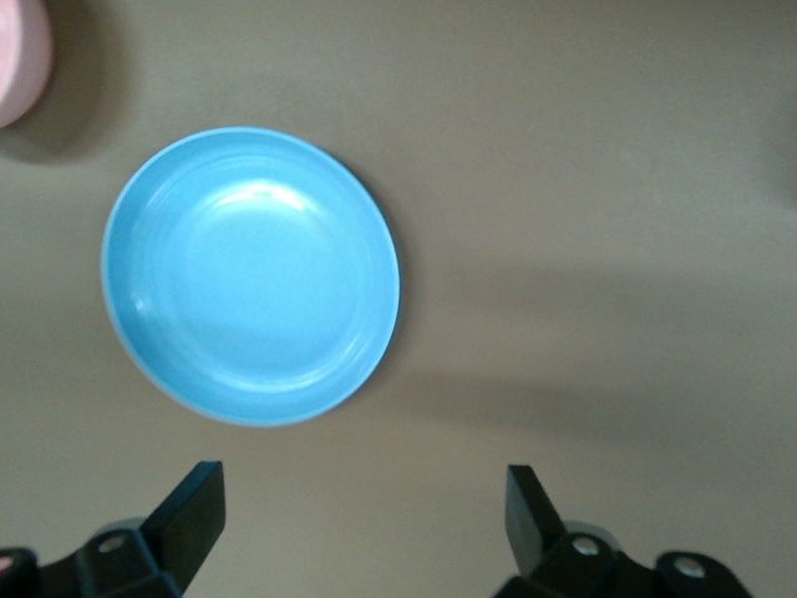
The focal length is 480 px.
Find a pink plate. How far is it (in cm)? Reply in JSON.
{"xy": [26, 40], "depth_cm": 27.0}
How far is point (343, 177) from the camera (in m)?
0.304
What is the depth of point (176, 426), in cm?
36.9
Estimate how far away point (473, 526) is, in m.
0.372
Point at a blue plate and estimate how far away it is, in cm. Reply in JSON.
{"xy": [250, 267], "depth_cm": 33.4}
